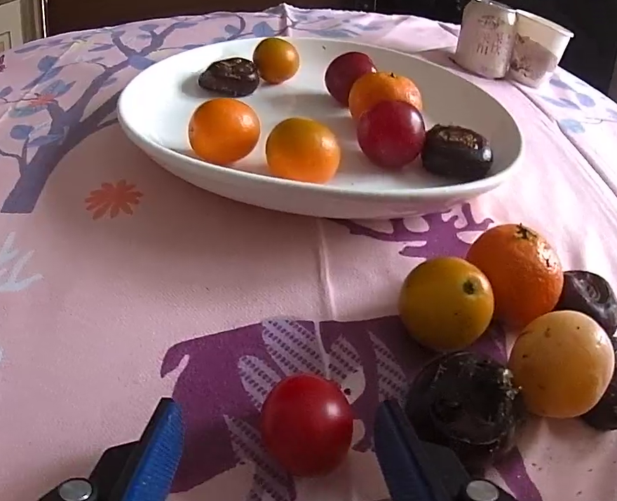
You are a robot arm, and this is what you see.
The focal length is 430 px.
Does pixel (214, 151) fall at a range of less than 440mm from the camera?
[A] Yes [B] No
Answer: A
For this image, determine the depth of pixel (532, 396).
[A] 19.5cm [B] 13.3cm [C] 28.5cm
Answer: B
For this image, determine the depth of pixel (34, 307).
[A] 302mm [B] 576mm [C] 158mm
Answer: C
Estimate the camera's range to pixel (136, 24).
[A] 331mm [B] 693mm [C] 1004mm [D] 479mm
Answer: D
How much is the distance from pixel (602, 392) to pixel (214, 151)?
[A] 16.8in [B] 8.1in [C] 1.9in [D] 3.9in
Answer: B
